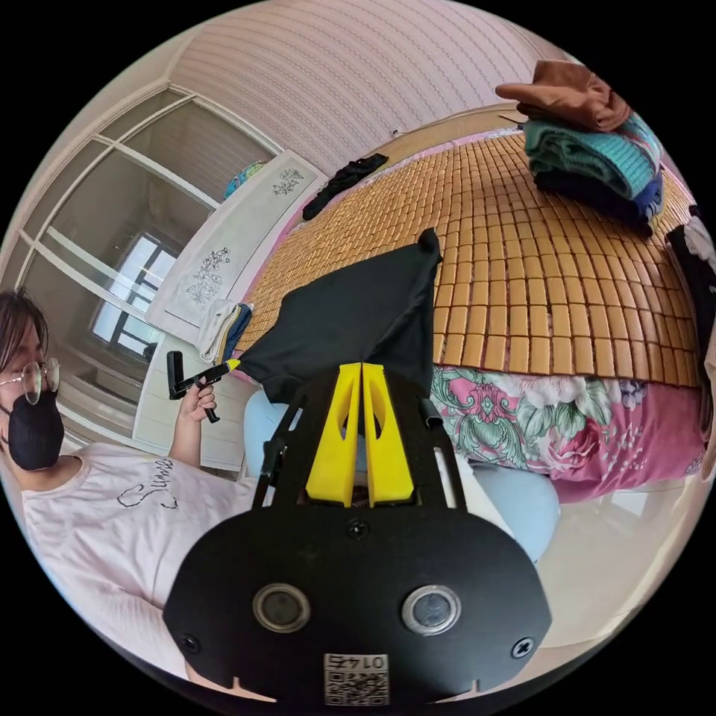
**Question:** The surface at (338, 478) is how far from the camera in mm? Digits only.
**Answer:** 62

**Question:** What distance separates the surface at (255, 435) from the surface at (338, 478) in mm? Digits only.
**Answer:** 676

**Question:** Please give distance of the surface at (183, 288) from the surface at (259, 319). Use mm. Digits only.
**Answer:** 868

**Question:** Compute the depth of the surface at (255, 435) in camera coordinates. Use mm. Digits only.
**Answer:** 623

**Question:** Tell me if the surface at (183, 288) is beyond 2000 mm from the camera. Yes or no?
**Answer:** no

**Question:** Which is more close to camera, the surface at (397, 497) or the surface at (243, 262)?
**Answer:** surface at (397, 497)

